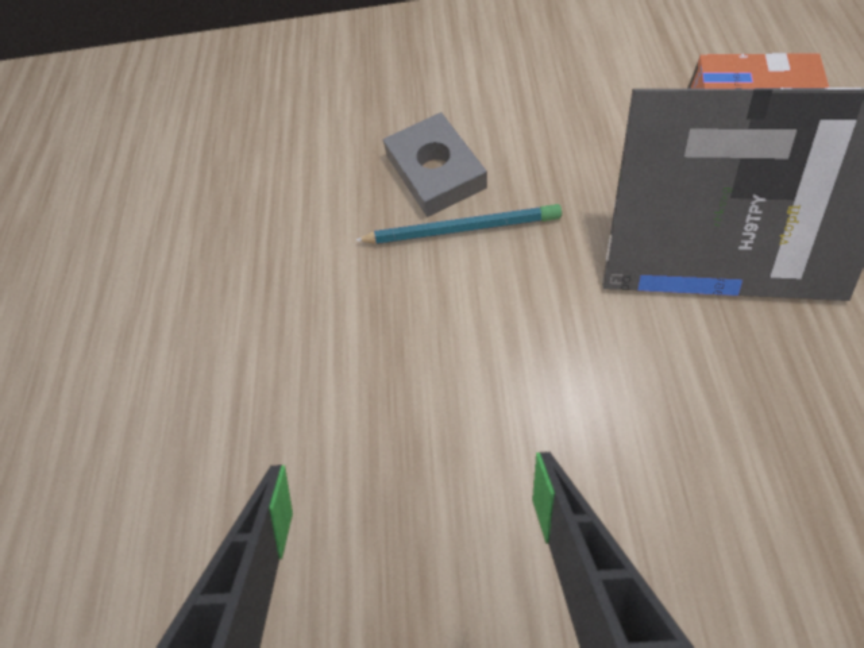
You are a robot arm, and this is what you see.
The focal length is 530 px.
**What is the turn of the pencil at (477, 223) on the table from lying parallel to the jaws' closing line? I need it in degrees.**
2°

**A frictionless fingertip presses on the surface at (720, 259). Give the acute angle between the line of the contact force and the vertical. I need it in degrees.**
55°

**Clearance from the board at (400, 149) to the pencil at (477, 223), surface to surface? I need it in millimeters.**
8 mm

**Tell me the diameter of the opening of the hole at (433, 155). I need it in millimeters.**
22 mm

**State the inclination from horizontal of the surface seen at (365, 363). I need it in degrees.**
0°

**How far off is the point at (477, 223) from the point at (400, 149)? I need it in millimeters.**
74 mm

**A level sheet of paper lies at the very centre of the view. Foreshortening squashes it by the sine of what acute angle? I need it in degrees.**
64°

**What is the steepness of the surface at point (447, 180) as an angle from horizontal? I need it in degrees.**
1°

